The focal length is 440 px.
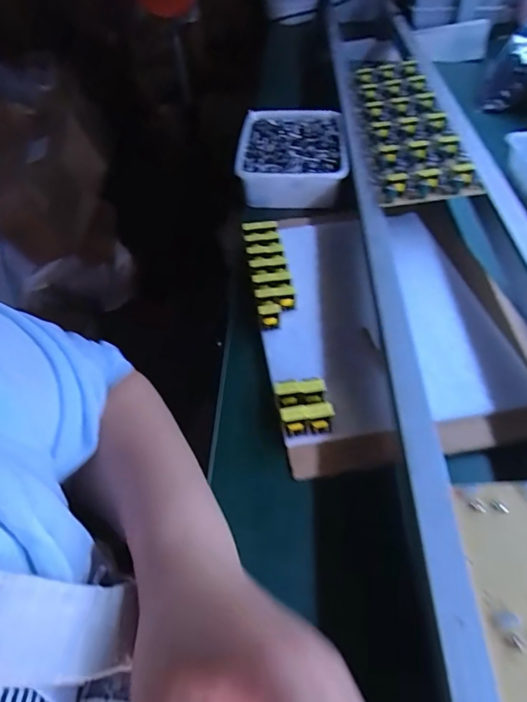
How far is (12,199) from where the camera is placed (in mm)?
1412

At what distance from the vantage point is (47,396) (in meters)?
0.233

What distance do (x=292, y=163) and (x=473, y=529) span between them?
1.651 feet

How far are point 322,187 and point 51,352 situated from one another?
1.371 ft

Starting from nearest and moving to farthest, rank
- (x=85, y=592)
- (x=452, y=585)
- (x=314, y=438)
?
(x=85, y=592) → (x=452, y=585) → (x=314, y=438)

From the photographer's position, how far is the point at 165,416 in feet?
0.986

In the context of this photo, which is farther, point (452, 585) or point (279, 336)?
point (279, 336)

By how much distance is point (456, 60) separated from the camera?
3.210ft

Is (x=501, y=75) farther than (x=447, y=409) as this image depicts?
Yes

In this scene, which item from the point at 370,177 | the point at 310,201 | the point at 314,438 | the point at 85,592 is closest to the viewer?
the point at 85,592

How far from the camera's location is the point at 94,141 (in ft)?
4.980

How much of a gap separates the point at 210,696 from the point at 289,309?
34.3cm

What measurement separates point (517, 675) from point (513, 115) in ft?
2.862

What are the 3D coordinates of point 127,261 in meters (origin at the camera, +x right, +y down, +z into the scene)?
(-0.477, -0.317, 1.550)

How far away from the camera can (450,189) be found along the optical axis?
47.9 cm

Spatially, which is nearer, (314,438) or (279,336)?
(314,438)

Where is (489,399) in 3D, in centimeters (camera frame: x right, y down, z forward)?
(19.0, 4.1, 37.0)

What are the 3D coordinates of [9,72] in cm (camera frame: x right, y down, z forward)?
(-81.3, -89.3, 140.9)

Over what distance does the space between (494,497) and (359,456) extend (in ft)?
0.347

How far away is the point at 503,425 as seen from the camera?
35.5 cm

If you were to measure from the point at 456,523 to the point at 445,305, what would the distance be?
0.242m

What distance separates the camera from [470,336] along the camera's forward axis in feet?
1.362

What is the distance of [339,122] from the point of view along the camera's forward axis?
25.29 inches
